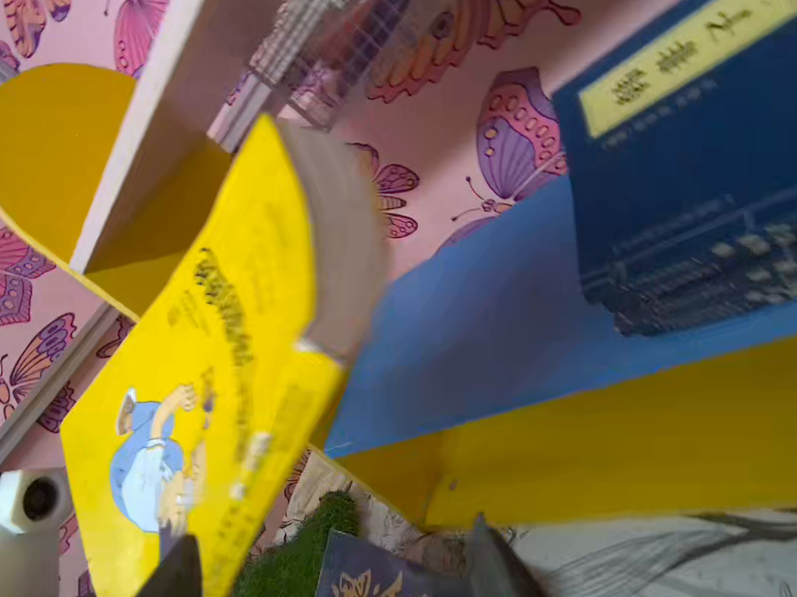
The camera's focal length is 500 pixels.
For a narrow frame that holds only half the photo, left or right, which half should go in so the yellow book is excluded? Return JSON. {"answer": "right"}
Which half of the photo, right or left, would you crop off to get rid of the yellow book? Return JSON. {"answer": "left"}
